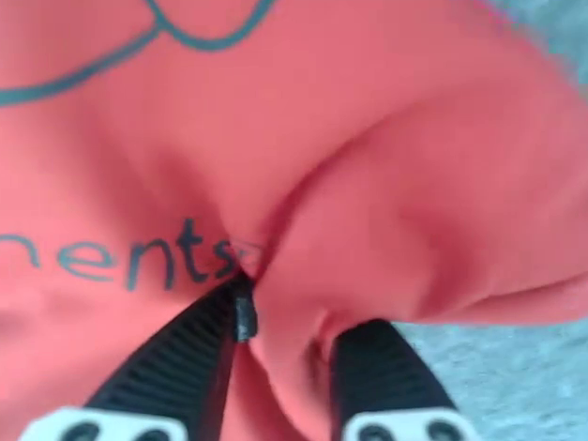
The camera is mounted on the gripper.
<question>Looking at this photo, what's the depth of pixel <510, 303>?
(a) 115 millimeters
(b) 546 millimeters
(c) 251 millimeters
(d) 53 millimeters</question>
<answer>a</answer>
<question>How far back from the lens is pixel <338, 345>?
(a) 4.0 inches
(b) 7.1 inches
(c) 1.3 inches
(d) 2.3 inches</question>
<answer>a</answer>
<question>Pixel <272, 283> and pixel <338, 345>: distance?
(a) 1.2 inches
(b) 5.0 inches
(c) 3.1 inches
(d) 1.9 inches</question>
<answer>a</answer>
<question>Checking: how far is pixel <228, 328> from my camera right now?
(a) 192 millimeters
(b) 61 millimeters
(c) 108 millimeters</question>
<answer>c</answer>
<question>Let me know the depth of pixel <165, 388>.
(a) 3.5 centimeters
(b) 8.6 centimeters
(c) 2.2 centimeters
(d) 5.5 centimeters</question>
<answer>b</answer>
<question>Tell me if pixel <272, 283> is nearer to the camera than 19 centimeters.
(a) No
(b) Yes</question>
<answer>b</answer>
